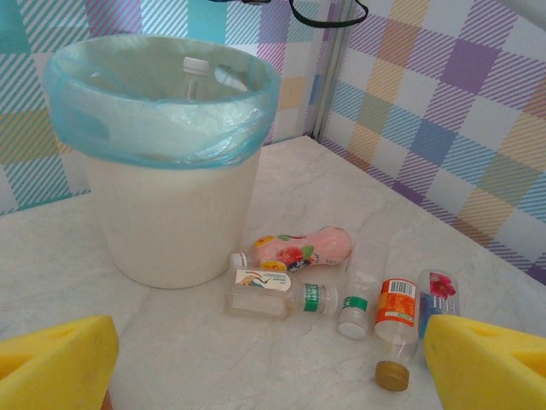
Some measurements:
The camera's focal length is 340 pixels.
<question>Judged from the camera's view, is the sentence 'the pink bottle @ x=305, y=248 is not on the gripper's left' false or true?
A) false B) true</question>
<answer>B</answer>
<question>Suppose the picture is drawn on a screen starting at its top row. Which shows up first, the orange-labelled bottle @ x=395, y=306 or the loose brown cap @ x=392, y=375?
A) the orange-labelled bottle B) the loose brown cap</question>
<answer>A</answer>
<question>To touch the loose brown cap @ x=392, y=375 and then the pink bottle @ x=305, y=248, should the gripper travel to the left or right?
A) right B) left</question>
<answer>B</answer>
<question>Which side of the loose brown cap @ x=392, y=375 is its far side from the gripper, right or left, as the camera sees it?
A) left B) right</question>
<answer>B</answer>
